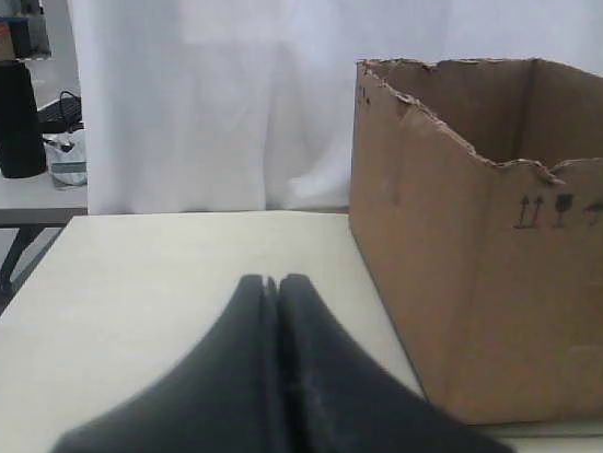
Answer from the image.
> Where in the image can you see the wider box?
(x=502, y=285)
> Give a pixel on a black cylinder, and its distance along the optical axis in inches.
(x=12, y=122), 35.4 in
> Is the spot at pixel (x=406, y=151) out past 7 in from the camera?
yes
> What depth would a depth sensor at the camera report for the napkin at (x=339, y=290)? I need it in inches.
not visible
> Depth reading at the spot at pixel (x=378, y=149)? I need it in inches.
18.6 in
